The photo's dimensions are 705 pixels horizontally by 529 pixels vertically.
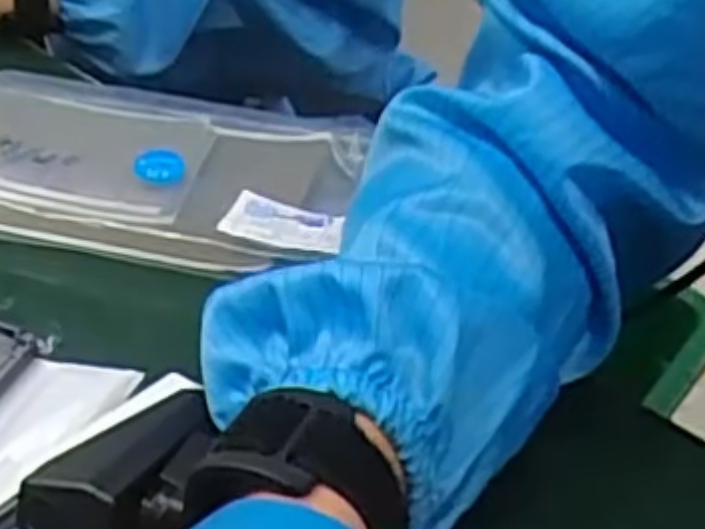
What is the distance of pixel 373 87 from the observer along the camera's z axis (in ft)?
2.891

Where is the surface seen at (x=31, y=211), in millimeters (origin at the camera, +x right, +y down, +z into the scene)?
(-161, -27, 544)

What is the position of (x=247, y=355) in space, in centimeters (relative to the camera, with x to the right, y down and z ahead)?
(-3.2, 2.7, 33.1)

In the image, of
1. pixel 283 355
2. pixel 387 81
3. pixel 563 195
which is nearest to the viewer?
pixel 283 355

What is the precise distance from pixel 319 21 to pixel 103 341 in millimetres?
253

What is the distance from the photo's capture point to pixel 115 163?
55.7 cm

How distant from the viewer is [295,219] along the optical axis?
0.537m

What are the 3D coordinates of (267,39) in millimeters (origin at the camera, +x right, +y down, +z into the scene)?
(-55, -142, 707)

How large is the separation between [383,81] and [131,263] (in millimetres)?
410

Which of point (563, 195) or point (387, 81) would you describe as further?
point (387, 81)

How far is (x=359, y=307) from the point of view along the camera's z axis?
31.5 centimetres

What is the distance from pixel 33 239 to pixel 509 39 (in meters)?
0.258

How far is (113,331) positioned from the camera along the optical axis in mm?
543

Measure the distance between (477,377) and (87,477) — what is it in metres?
0.113

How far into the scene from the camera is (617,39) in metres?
0.362

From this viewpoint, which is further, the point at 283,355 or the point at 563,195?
the point at 563,195

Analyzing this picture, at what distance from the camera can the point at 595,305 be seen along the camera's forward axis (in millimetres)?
412

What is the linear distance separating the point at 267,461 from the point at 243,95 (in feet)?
1.756

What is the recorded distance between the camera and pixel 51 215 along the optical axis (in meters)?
0.544

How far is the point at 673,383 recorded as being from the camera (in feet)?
2.300

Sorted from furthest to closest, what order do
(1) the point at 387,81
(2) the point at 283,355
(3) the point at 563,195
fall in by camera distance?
(1) the point at 387,81, (3) the point at 563,195, (2) the point at 283,355

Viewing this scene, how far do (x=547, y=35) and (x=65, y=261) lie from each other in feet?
0.873
